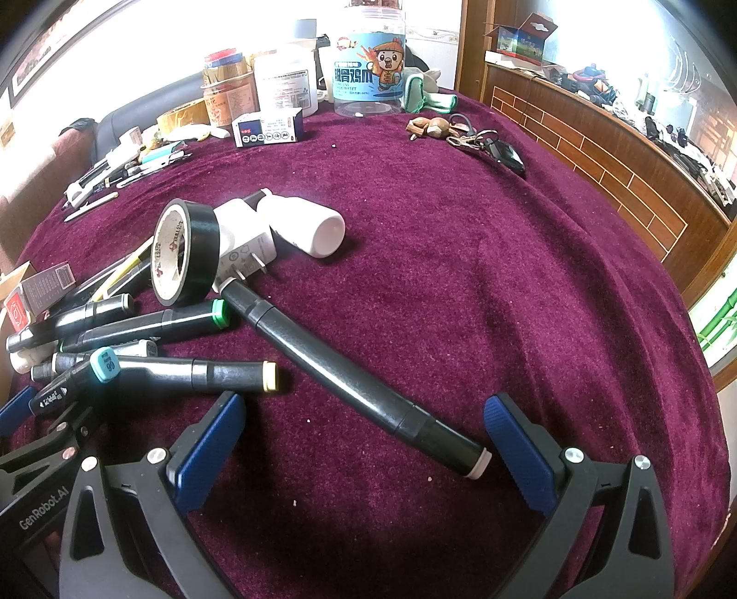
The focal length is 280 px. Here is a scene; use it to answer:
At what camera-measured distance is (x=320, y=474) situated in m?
0.094

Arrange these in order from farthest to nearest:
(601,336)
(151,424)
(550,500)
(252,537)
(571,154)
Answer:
(571,154) → (601,336) → (151,424) → (252,537) → (550,500)

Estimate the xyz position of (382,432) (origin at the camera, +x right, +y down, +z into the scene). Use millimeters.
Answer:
(6, 48, 104)

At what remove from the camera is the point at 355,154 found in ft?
0.792

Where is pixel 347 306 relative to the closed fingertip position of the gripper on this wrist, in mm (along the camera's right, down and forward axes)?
(-11, -38, 11)

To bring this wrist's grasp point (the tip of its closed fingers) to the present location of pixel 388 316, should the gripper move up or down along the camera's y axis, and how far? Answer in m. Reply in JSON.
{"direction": "up", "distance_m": 0.033}

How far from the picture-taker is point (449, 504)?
0.282ft

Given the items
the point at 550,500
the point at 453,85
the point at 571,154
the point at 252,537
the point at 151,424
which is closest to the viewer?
the point at 550,500

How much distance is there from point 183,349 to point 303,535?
0.106 m

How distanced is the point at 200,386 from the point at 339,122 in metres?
0.339

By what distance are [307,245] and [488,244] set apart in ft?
0.370

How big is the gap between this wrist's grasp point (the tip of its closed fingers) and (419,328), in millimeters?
37

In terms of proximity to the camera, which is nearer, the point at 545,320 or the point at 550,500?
the point at 550,500

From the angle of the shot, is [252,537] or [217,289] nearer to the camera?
[252,537]

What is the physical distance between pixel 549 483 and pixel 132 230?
322 mm

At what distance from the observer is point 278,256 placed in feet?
0.525

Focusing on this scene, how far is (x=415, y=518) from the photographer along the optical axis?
8.3cm

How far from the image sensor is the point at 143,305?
0.139 m

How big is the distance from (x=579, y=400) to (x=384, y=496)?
0.104m

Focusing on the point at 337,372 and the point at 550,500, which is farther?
the point at 337,372

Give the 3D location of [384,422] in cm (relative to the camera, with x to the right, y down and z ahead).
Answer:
(0.7, 4.1, 9.8)

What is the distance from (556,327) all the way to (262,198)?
19.6 centimetres

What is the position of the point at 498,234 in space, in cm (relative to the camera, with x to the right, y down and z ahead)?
(9.0, -5.1, 17.3)

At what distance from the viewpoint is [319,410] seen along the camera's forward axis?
110mm

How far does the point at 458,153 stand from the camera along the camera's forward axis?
0.824 ft

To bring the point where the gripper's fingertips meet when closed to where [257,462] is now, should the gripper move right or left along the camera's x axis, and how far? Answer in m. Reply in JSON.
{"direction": "left", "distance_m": 0.045}

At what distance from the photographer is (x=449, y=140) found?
0.262 metres
